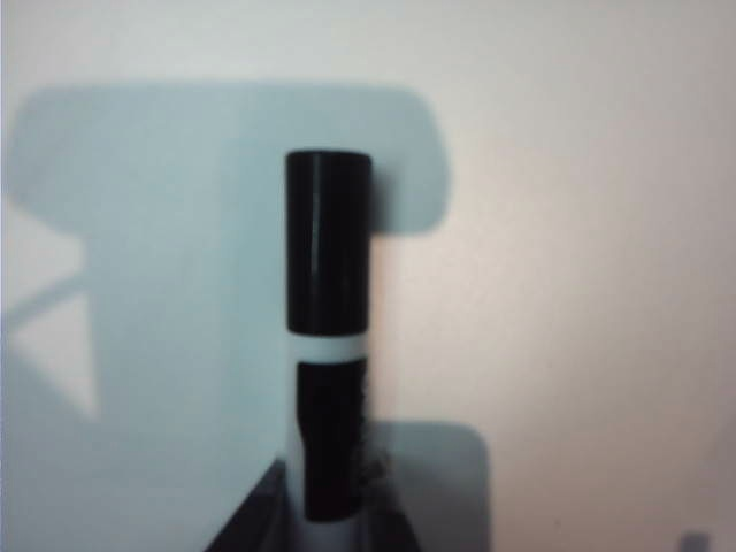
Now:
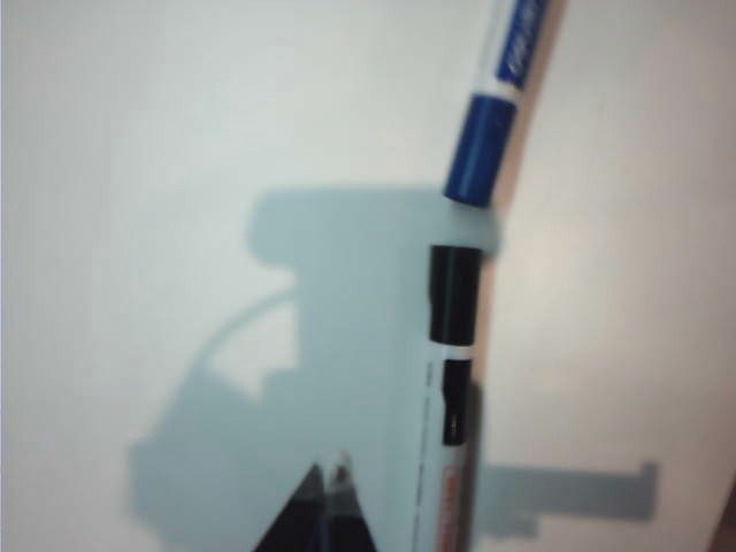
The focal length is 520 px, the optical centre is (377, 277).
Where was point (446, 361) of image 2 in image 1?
moved
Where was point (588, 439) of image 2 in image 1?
out of view
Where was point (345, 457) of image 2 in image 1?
out of view
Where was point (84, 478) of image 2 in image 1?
out of view
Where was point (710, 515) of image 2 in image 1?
out of view
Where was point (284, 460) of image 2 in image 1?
out of view
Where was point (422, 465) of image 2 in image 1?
out of view
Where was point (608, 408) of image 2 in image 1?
out of view
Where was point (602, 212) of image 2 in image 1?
out of view
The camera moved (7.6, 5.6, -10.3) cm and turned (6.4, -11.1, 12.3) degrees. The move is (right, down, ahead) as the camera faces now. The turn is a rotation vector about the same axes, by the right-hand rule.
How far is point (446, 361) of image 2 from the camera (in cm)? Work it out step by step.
Match in image 1: it moved, so can't triangulate
Depth ≈ 16.7 cm
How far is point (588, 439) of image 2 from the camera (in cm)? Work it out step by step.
Match in image 1: out of view, so can't triangulate
Depth ≈ 17.5 cm
